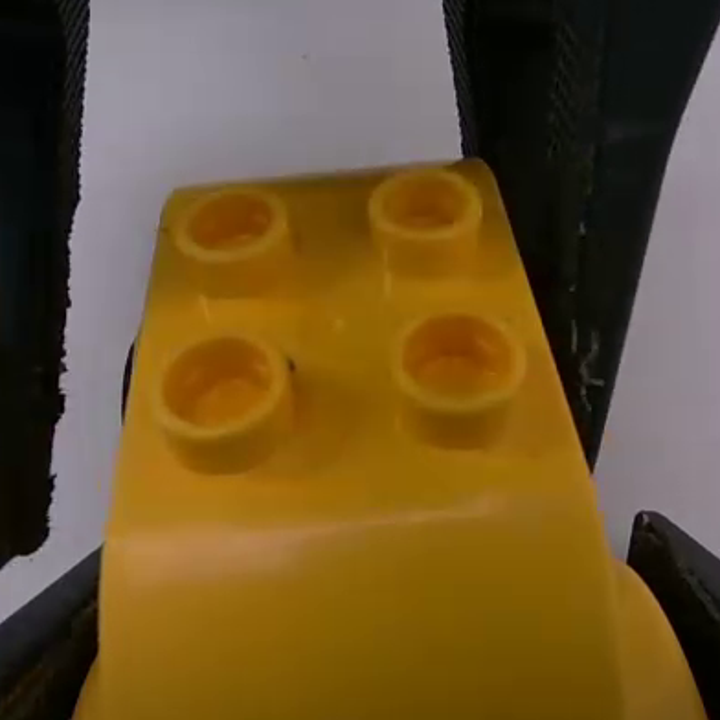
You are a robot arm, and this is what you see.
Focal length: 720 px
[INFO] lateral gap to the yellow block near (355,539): left 0.4 cm
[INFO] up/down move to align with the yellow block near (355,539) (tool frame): up 3.4 cm
